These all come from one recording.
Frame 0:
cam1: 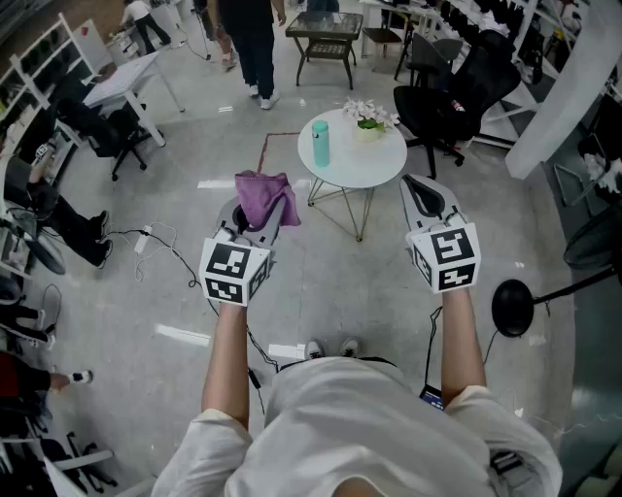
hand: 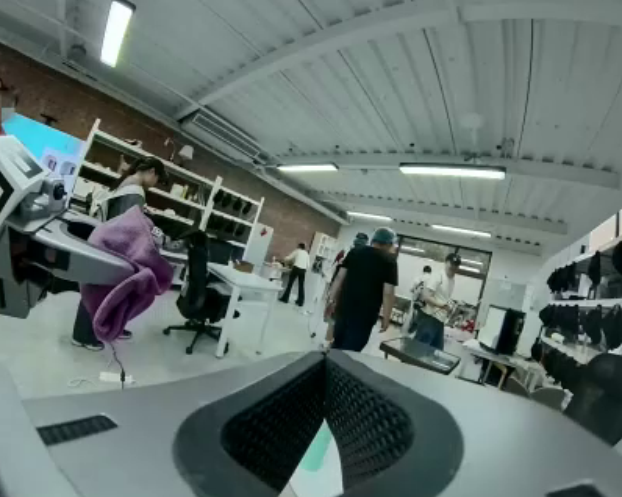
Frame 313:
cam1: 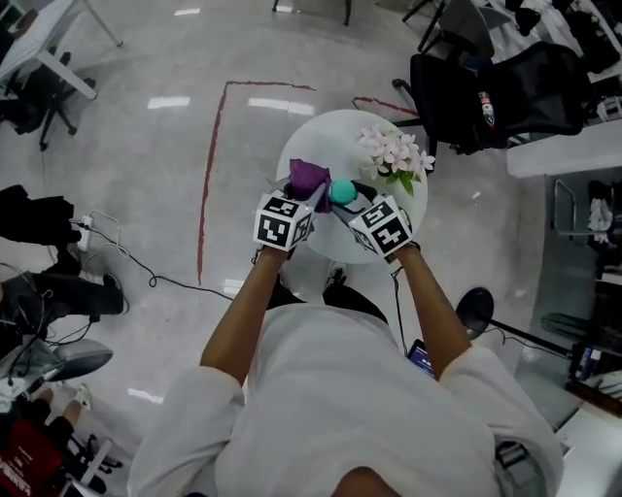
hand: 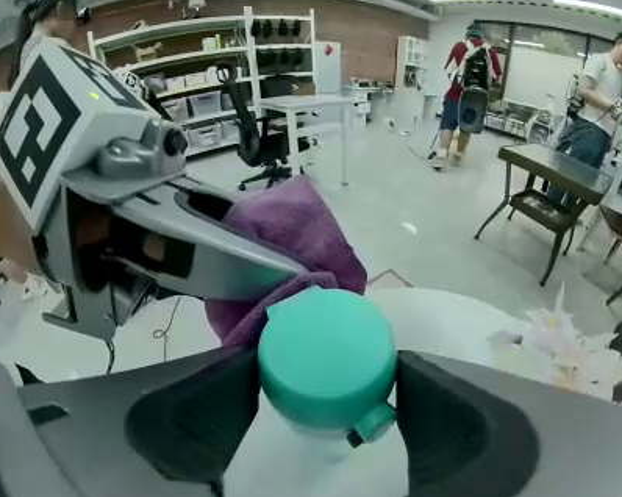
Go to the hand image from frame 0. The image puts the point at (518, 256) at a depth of 14.4 feet.
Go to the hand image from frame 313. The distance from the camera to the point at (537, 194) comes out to 4.1 feet.
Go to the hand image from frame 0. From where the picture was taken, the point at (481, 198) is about 11.2 feet away.
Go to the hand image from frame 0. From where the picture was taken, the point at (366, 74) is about 6.0 feet away.
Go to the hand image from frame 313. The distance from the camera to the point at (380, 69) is 14.0 feet.
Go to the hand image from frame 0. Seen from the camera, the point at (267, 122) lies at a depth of 10.8 feet.
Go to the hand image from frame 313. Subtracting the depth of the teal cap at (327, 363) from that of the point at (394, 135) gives 11.8 feet.
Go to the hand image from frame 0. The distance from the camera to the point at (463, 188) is 11.0 feet.
